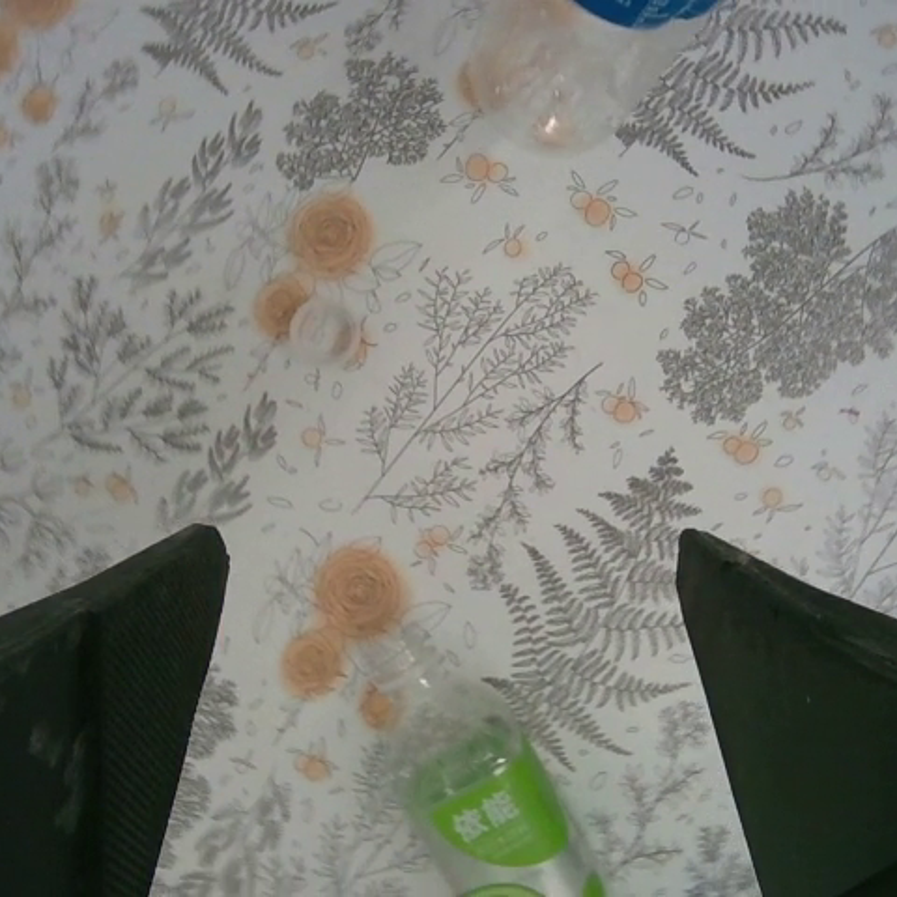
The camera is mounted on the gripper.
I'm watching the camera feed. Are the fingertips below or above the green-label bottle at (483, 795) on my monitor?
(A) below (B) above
B

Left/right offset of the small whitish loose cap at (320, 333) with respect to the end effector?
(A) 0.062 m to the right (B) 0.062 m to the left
B

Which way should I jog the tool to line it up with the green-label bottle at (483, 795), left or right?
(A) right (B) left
A

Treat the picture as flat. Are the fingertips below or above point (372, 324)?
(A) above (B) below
B

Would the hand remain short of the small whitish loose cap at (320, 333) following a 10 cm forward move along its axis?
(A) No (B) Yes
B

